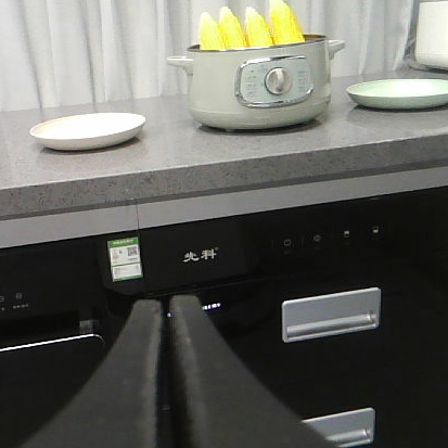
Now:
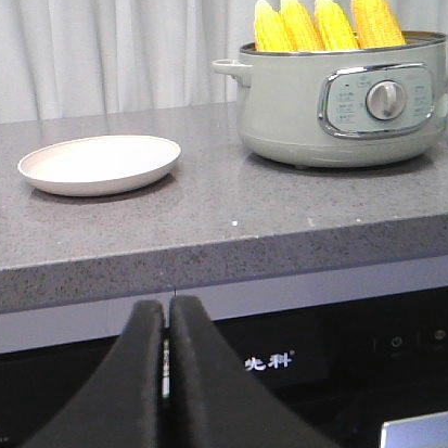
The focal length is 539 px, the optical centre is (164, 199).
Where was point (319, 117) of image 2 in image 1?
[236, 94]
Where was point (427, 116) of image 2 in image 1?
[308, 92]
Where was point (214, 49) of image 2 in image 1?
[180, 51]
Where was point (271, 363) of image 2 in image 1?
[203, 256]
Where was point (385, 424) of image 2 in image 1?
[284, 303]
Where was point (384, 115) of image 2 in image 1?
[277, 91]
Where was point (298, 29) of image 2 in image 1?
[231, 34]
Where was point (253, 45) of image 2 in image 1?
[198, 45]
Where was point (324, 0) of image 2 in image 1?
[252, 13]
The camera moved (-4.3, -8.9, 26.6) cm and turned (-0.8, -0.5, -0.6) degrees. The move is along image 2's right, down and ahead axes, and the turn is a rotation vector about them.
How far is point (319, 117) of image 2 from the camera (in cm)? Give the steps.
Same point in image 1: (236, 94)
Lens distortion: small
Without the rotation = (236, 94) rotated by (0.8, 0.5, 0.6) degrees = (242, 87)
Parallax in x = 242 − 319 = -77 px
Pixels from centre = 242 − 164 = 78 px
Depth = (focal length × move right − pixels from centre × move ahead) / parallax = (539 × (-4.3) − 78 × 26.6) / (-77) = (-2317.7 − 2074.8) / (-77) = -4392.5 / (-77) = 57.0 cm
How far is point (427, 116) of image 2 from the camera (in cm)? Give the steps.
Same point in image 1: (308, 92)
Lens distortion: small
Without the rotation = (308, 92) rotated by (0.8, 0.5, 0.6) degrees = (315, 85)
Parallax in x = 315 − 427 = -112 px
Pixels from centre = 315 − 164 = 151 px
Depth = (focal length × move right − pixels from centre × move ahead) / parallax = (539 × (-4.3) − 151 × 26.6) / (-112) = (-2317.7 − 4016.6) / (-112) = -6334.3 / (-112) = 56.6 cm
